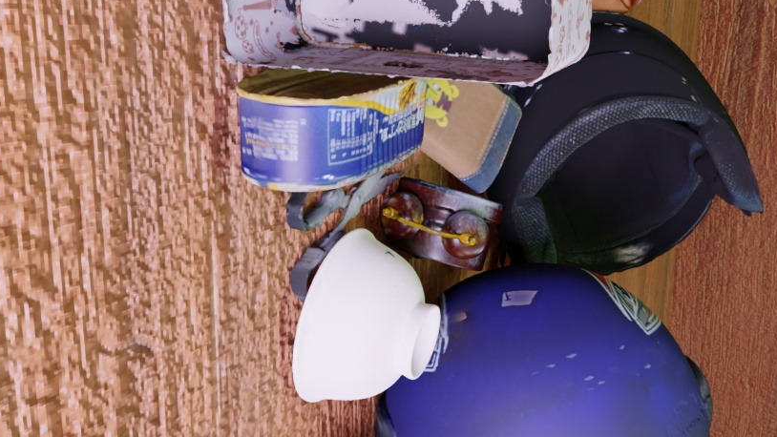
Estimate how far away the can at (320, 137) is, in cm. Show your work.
Opposite edges: (239, 130), (424, 130)
Real size ≈ 10.3 cm
Size in the image = 424 - 239 = 185 px
Focal length ≈ 880 px
Depth = focal length * real size / size in the image = 880 * 10.3 / 185 = 49.0 cm
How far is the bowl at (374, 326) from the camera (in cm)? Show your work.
Opposite edges: (363, 227), (363, 399)
Real size ≈ 11.1 cm
Size in the image = 399 - 227 = 172 px
Depth = focal length * real size / size in the image = 880 * 11.1 / 172 = 56.8 cm
